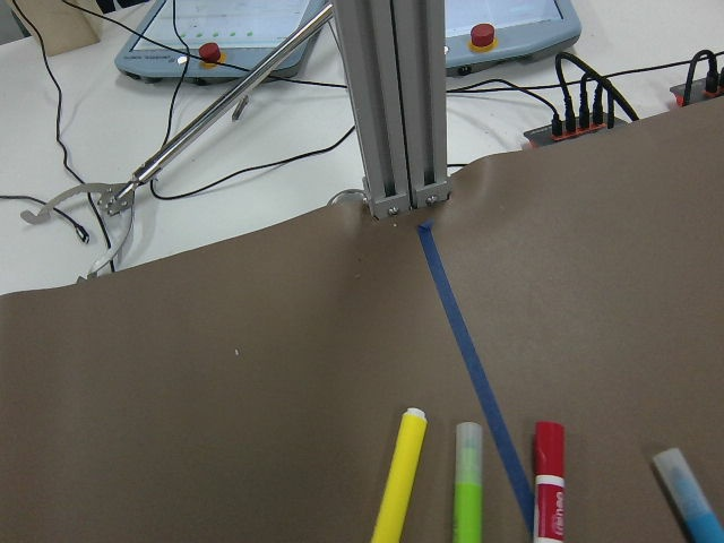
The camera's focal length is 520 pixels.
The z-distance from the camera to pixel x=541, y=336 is 358mm.
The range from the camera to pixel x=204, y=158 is 673mm.
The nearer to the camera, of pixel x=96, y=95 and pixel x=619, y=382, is pixel x=619, y=382.
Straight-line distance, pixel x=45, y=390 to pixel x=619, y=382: 409mm.
